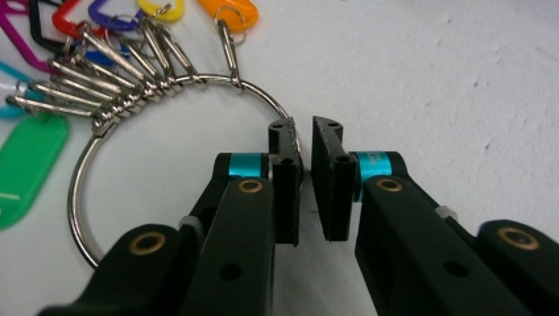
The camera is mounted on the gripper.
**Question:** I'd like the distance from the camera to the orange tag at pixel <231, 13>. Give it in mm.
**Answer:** I'd estimate 142 mm.

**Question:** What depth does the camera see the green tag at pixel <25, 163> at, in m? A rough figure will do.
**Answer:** Approximately 0.11 m.

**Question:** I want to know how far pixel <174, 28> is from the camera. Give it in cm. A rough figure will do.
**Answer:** The camera is 14 cm from pixel <174, 28>.

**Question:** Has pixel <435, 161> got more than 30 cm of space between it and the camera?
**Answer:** No

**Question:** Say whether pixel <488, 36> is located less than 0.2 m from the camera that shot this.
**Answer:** Yes

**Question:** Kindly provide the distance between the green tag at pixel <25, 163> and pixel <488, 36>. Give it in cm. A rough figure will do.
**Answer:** It comes to 21 cm.

